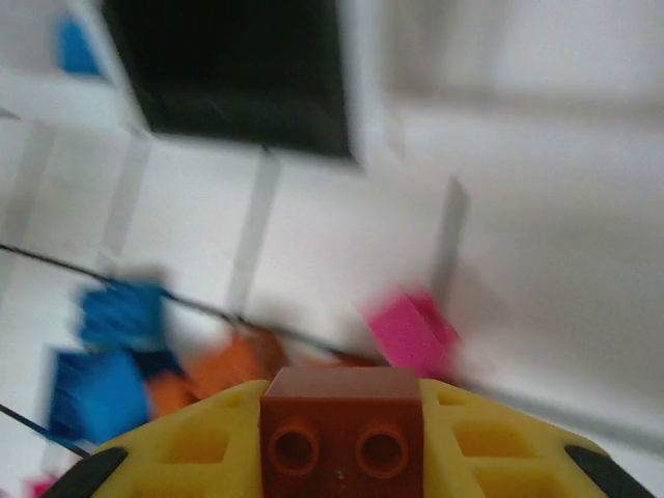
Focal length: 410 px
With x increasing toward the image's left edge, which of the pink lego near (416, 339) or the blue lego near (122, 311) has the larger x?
the blue lego
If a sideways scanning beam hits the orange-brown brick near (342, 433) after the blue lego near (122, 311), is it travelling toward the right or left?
right
